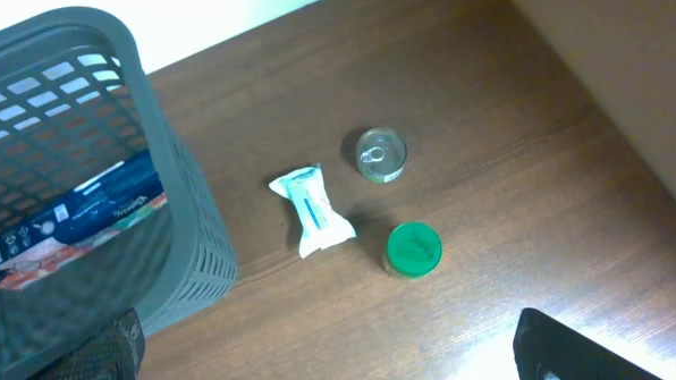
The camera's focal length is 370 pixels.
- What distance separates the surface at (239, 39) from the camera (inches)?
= 25.9
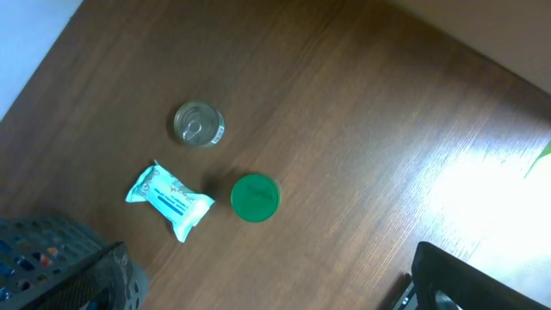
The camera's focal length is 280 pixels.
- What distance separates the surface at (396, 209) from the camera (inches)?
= 17.4
